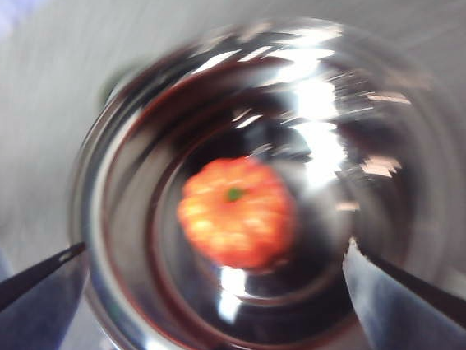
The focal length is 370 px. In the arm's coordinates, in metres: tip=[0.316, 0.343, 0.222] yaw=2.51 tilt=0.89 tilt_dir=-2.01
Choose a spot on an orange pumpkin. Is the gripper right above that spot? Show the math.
Orange pumpkin: pixel (235, 211)
Where the gripper would land: (262, 315)
Error right in the picture: about -0.009 m
Error up in the picture: about 0.057 m
Picture right, in the arm's axes = (cos(yaw), sin(yaw)) = (cos(2.51), sin(2.51)) = (-0.807, 0.590)
Picture up, in the arm's axes = (-sin(yaw), cos(yaw)) = (-0.590, -0.807)
Move = error right * picture right + error up * picture up = -0.009 * (-0.807, 0.590) + 0.057 * (-0.590, -0.807) = (-0.026, -0.051) m
New position = tip + move = (0.316, 0.343) + (-0.026, -0.051) = (0.290, 0.292) m
Distance to move = sqrt((-0.026)^2 + (-0.051)^2) = 0.057 m
Lined up (within 0.02 m)? 0.057 >= 0.02, so no
